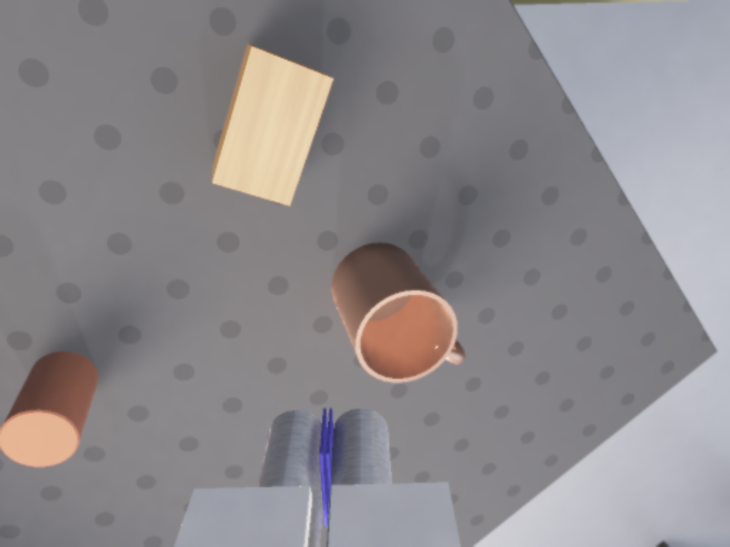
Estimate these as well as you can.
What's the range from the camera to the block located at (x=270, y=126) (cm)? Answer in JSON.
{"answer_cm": 33.9}

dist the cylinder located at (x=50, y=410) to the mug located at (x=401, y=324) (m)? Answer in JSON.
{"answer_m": 0.256}

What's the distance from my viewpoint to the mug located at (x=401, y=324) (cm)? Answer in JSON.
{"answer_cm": 45.1}

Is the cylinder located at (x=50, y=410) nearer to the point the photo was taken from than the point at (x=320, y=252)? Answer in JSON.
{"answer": true}

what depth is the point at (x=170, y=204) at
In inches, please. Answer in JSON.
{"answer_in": 15.2}

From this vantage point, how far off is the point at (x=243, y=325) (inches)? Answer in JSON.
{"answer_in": 17.3}

